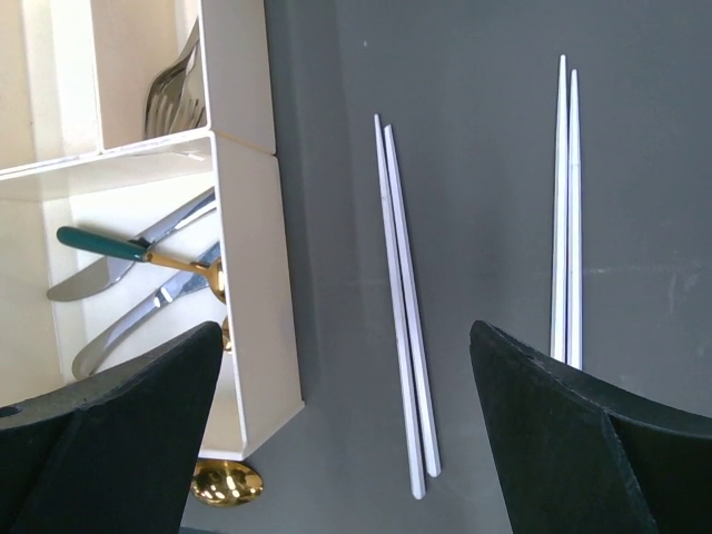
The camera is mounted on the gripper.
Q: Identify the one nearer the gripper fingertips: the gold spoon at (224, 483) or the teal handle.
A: the gold spoon
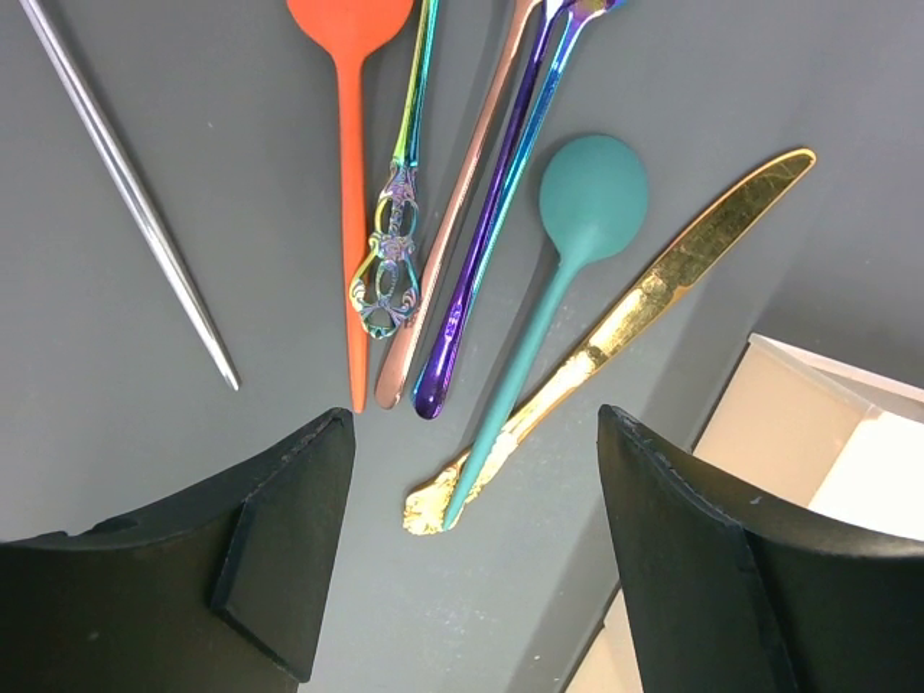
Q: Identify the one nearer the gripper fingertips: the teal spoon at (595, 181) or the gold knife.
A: the teal spoon
